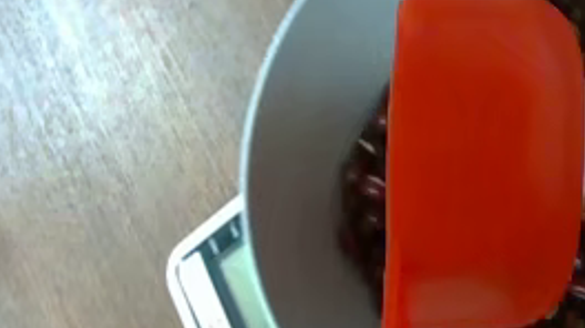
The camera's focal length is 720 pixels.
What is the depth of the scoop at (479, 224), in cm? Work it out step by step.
True size ≈ 3.0 cm
Edge pixels: (387, 220), (580, 230)
Size in pixels = √((580 - 387)² + (230 - 220)²) = 193 px
Distance = focal length × true size / size in pixels = 720 × 3.0 / 193 = 11.2 cm
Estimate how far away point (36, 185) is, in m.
0.30
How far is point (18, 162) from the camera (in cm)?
30.7
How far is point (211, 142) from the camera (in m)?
0.27
